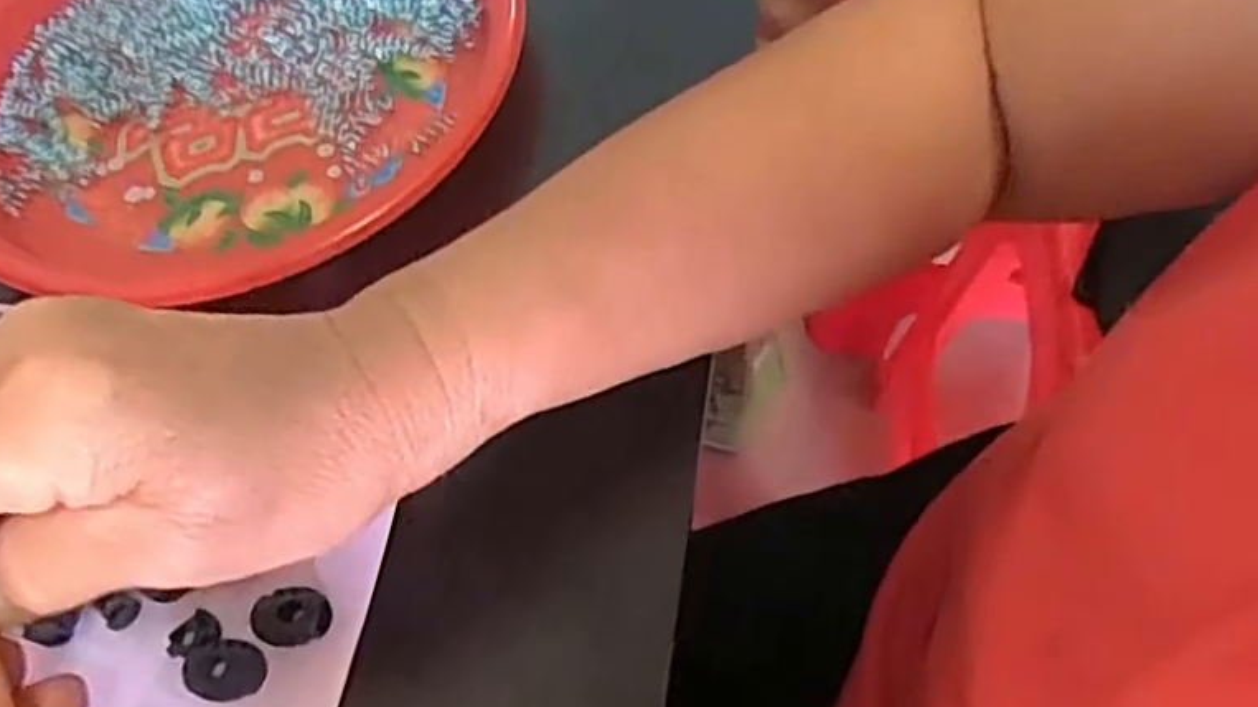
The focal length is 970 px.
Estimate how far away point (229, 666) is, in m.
0.276
